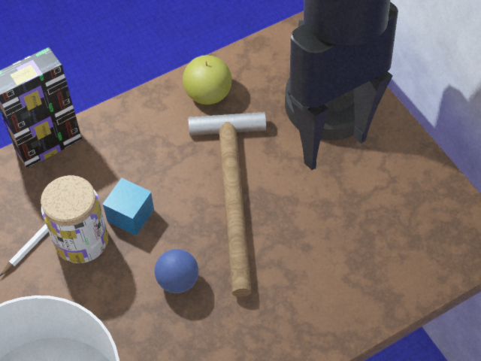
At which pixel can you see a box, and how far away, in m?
(37, 107), 1.185 m

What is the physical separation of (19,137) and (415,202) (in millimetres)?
547

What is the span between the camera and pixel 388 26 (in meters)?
0.769

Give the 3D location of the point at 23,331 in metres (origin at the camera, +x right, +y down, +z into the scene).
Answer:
(-0.265, 0.184, 1.096)

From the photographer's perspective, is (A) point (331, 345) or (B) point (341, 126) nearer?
(A) point (331, 345)

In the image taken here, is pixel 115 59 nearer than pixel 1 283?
No

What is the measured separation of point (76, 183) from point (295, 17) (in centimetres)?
49.3

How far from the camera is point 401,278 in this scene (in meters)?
1.172

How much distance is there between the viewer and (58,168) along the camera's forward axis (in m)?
1.267

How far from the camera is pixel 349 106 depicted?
1.279 metres

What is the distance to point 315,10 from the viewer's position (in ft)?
2.382

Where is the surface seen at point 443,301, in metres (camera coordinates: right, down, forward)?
(0.261, 0.156, 1.154)

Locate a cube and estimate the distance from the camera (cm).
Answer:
(128, 206), 117.9 cm

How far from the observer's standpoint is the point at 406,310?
1.148 metres

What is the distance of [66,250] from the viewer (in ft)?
3.786

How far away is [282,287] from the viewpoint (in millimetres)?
1166

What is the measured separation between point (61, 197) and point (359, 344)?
0.415 m

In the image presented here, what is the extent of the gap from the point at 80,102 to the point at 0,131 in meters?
0.198

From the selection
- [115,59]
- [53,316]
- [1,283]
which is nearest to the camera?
[53,316]
